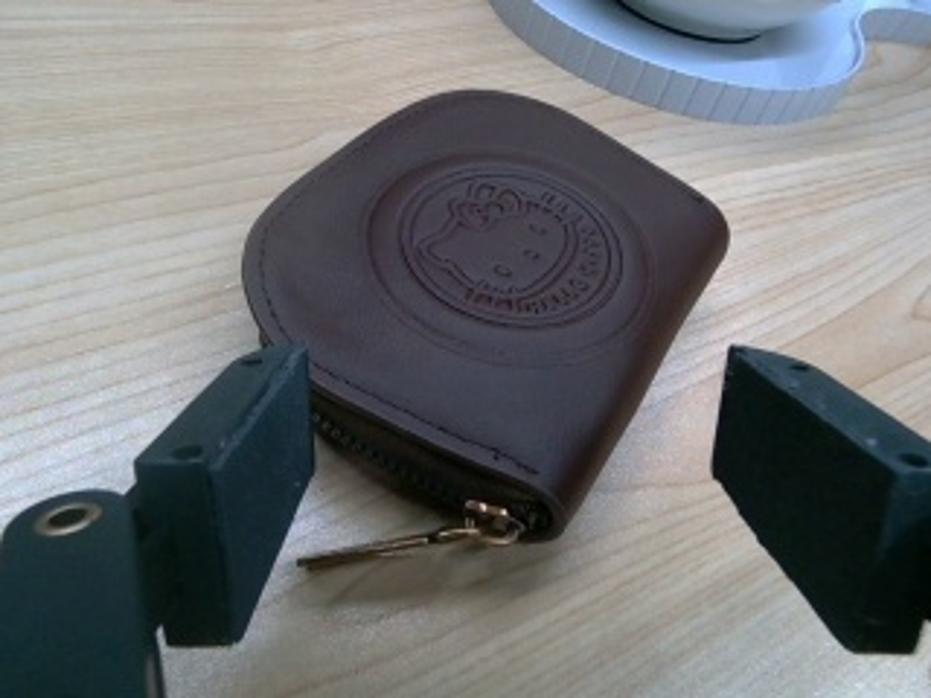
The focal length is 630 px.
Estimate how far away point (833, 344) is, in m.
0.177
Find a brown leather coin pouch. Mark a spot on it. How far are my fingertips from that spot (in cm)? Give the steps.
Where the fingertips would meet: pixel (508, 391), depth ≈ 11.4 cm
Brown leather coin pouch: pixel (487, 254), depth ≈ 13.6 cm
Forward = object depth − fingertip depth = 13.6 − 11.4 = 2.2 cm
Right of the fingertips ≈ -0.3 cm
Down from the fingertips ≈ -2.8 cm
Total distance = √(forward² + right² + down²) = √(2.2² + (-0.3)² + (-2.8)²) = 3.6 cm
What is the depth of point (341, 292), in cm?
12.4
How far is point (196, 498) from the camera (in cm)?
6.5
